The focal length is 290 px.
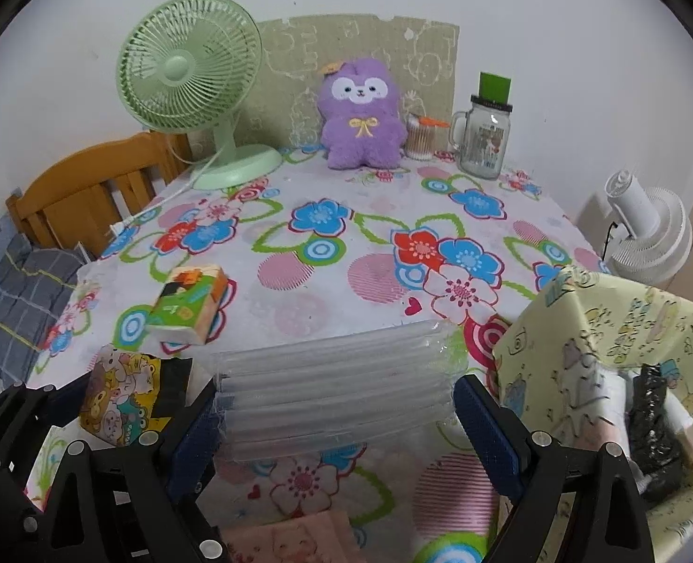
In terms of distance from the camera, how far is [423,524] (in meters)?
0.11

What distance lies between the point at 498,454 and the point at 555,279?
97 mm

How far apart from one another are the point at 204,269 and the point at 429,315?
195mm

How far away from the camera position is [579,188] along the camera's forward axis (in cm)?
54.4

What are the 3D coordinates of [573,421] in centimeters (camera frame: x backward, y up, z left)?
(-7.8, -5.4, -9.1)

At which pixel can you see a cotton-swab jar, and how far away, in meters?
(420, 136), 0.450 meters

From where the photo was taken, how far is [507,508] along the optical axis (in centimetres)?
10.0

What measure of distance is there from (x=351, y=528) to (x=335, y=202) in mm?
336

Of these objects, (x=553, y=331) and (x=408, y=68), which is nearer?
(x=553, y=331)

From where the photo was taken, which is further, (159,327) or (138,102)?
(138,102)

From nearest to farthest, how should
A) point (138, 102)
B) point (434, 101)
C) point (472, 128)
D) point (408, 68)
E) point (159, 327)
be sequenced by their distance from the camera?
point (159, 327) → point (138, 102) → point (472, 128) → point (408, 68) → point (434, 101)

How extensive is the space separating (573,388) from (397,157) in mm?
420

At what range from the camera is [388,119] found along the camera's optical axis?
0.40m

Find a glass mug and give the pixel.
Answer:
[486,136]

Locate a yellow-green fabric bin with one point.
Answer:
(619, 380)

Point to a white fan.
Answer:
(648,230)

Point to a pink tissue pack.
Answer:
(296, 550)

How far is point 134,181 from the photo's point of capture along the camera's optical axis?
0.54 m

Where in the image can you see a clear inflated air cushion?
[333,386]

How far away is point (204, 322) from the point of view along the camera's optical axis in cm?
20.5

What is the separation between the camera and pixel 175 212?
368 mm

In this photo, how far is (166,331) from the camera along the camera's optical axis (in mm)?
190

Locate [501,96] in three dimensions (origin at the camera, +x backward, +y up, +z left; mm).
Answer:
(-336, 295, -241)
